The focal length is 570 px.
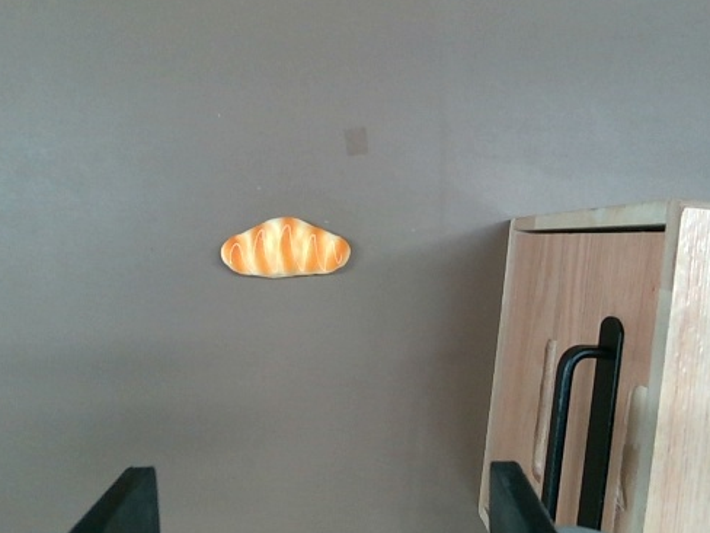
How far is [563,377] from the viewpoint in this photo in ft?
1.212

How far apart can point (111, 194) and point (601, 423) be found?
529 millimetres

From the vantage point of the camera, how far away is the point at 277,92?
24.28 inches

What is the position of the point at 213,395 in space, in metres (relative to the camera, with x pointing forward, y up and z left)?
(0.631, -0.144, 0.158)

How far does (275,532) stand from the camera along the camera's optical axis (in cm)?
64.0

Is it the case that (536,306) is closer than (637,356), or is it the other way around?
(637,356)

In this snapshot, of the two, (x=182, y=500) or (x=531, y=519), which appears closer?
(x=531, y=519)

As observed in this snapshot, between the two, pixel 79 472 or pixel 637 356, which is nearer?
pixel 637 356

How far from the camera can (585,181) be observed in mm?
628

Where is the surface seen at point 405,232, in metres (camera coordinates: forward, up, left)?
(0.627, 0.038, -0.056)

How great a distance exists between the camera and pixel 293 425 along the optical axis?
634 mm

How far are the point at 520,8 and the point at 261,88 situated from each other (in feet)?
0.980

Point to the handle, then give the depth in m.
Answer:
(588, 418), 0.403 m

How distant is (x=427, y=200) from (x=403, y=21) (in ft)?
0.647

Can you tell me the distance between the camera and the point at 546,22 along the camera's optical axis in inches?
24.37

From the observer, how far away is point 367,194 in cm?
62.5

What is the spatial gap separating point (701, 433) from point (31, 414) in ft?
2.106

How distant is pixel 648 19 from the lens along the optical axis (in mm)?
621
